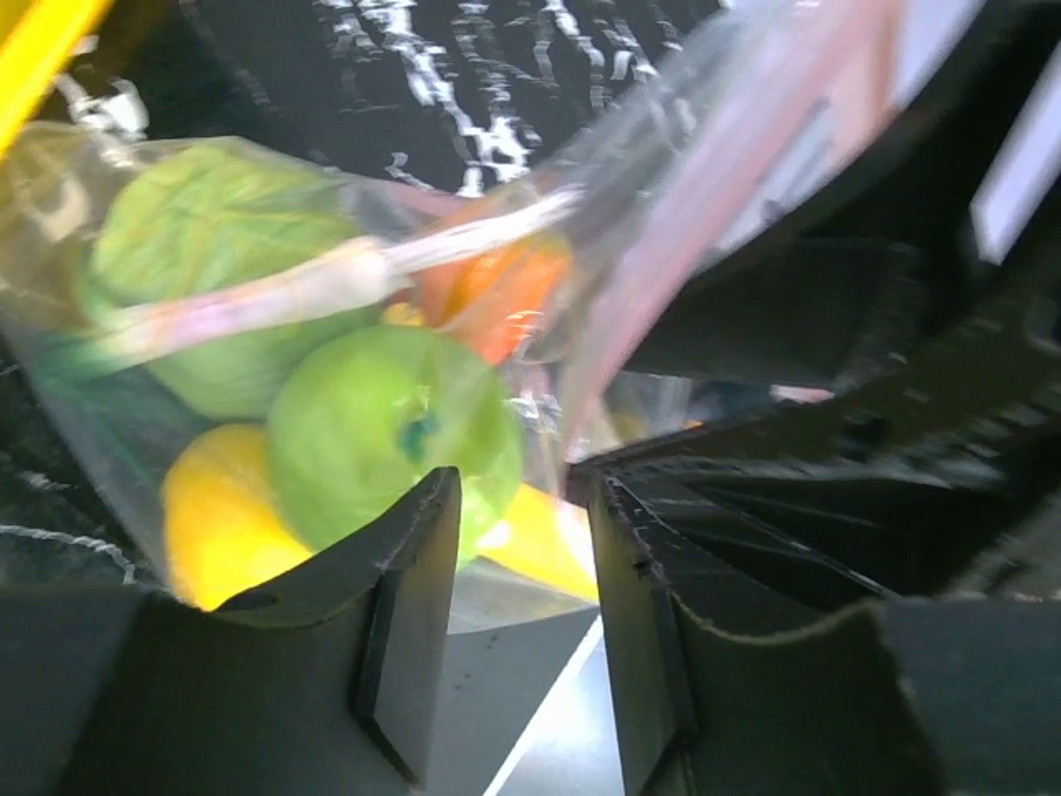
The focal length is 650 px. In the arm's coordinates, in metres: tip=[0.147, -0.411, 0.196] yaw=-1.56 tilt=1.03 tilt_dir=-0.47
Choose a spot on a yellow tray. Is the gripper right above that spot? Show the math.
Yellow tray: pixel (42, 32)
Spot straight below the gripper: (281, 443)
Gap right in the picture ≈ -0.090 m
Gap up in the picture ≈ 0.126 m
Picture right, in the arm's axes = (cos(yaw), sin(yaw)) = (cos(-1.56), sin(-1.56)) = (0.011, -1.000)
Picture up, in the arm's axes = (-sin(yaw), cos(yaw)) = (1.000, 0.011)
Move = gap right × picture right + gap up × picture up = -0.090 × (0.011, -1.000) + 0.126 × (1.000, 0.011) = (0.125, 0.091) m
Goal = tip + move = (0.147, -0.411) + (0.125, 0.091) = (0.272, -0.320) m
Length of the move = √(0.125² + 0.091²) = 0.155 m
Lined up (within 0.02 m)? 0.155 ≥ 0.02, so no
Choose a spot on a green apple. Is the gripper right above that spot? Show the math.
Green apple: pixel (388, 405)
Spot straight below the gripper: (281, 443)
Gap right in the picture ≈ -0.015 m (as if seen from straight overhead; perspective puts the point's pixel right of the landing spot)
Gap up in the picture ≈ 0.018 m
Picture right, in the arm's axes = (cos(yaw), sin(yaw)) = (cos(-1.56), sin(-1.56)) = (0.011, -1.000)
Picture up, in the arm's axes = (-sin(yaw), cos(yaw)) = (1.000, 0.011)
Move = gap right × picture right + gap up × picture up = -0.015 × (0.011, -1.000) + 0.018 × (1.000, 0.011) = (0.018, 0.015) m
Goal = tip + move = (0.147, -0.411) + (0.018, 0.015) = (0.165, -0.396) m
Length of the move = √(0.018² + 0.015²) = 0.023 m
Lined up (within 0.02 m)? 0.023 ≥ 0.02, so no
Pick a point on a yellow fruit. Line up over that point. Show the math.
Yellow fruit: pixel (229, 543)
Spot straight below the gripper: (281, 443)
Gap right in the picture ≈ -0.040 m
Gap up in the picture ≈ -0.027 m
Picture right, in the arm's axes = (cos(yaw), sin(yaw)) = (cos(-1.56), sin(-1.56)) = (0.011, -1.000)
Picture up, in the arm's axes = (-sin(yaw), cos(yaw)) = (1.000, 0.011)
Move = gap right × picture right + gap up × picture up = -0.040 × (0.011, -1.000) + (-0.027) × (1.000, 0.011) = (-0.027, 0.040) m
Goal = tip + move = (0.147, -0.411) + (-0.027, 0.040) = (0.120, -0.371) m
Length of the move = √((-0.027)² + 0.040²) = 0.048 m
Lined up before the move (within 0.02 m)? 0.048 ≥ 0.02, so no
